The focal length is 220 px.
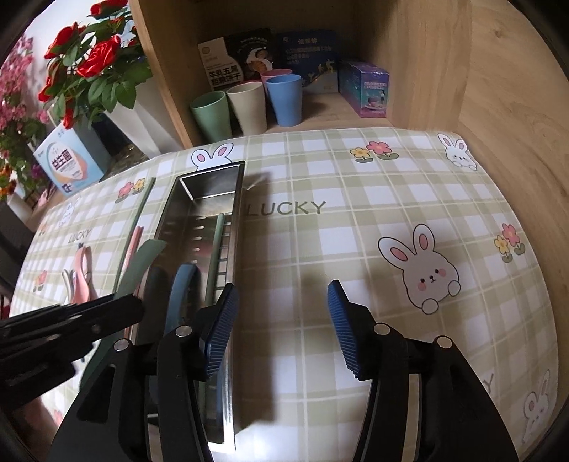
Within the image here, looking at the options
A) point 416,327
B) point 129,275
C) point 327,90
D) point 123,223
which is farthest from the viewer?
point 327,90

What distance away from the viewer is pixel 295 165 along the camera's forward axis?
29.8 cm

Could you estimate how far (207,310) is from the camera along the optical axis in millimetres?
92

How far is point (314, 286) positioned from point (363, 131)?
0.297 m

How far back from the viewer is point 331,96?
50.7cm

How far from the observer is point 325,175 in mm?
278

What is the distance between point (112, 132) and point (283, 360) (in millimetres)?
757

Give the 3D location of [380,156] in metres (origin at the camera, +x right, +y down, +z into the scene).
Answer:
(0.151, -0.121, 0.293)

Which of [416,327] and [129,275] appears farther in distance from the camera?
[416,327]

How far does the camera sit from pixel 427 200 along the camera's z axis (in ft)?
0.759

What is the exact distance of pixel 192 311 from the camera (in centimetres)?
19.2

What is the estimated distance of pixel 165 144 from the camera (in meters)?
0.377

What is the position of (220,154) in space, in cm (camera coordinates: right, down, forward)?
(-9.9, -13.5, 33.4)

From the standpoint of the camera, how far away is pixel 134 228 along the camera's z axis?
27.5 cm

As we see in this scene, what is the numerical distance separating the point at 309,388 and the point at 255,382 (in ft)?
0.140

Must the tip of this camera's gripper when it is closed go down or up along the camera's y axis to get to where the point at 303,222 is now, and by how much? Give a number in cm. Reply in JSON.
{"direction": "up", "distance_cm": 5.1}

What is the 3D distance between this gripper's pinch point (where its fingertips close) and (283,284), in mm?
68

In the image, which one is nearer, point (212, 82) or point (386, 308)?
point (386, 308)

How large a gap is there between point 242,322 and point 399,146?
1.135 feet

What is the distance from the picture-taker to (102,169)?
468mm

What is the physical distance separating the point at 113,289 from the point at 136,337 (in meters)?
0.123

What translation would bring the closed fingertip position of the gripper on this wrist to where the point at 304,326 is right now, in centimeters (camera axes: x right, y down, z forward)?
(1.8, 3.9, 4.2)

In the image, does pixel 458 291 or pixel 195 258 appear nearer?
pixel 458 291

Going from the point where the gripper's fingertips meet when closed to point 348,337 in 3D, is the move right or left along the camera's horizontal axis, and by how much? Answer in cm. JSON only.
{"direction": "right", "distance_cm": 2.7}

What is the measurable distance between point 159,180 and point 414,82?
1.584 ft

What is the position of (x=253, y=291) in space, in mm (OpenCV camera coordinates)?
(-25, 51, 196)

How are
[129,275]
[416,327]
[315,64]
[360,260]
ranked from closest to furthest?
[129,275] → [416,327] → [360,260] → [315,64]
